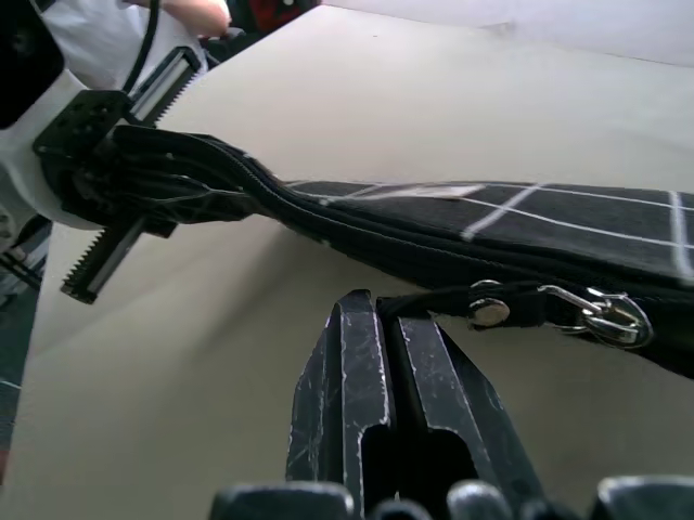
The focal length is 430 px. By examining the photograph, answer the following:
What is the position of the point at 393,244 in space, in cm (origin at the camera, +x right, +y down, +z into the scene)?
(1.2, -0.4, 10.0)

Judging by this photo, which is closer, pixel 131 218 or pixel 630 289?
pixel 630 289

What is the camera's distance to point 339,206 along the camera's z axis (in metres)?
0.113

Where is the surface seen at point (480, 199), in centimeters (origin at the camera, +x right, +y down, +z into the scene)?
(4.0, -1.7, 12.3)

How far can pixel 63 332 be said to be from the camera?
0.907 feet

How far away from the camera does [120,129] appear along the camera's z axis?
172 mm

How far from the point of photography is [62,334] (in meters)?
0.275

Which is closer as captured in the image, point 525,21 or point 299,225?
point 299,225

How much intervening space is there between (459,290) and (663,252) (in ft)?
0.148

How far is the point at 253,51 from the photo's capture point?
1.866 feet

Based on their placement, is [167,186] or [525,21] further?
[525,21]

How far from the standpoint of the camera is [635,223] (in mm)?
105

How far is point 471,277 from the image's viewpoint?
91mm

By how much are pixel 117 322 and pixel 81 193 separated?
11.0 centimetres

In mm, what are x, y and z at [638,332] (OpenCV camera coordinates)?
(51, 13, 73)

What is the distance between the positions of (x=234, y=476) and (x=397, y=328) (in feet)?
0.398

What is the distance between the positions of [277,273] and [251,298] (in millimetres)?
19

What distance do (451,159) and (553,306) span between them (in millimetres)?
172

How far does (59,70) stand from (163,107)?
0.042 m

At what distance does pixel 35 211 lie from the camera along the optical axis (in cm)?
18.3

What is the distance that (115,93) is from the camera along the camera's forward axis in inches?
7.09

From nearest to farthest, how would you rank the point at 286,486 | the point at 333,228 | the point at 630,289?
the point at 286,486 < the point at 630,289 < the point at 333,228

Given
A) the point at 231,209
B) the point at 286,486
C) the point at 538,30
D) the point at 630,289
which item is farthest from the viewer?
the point at 538,30
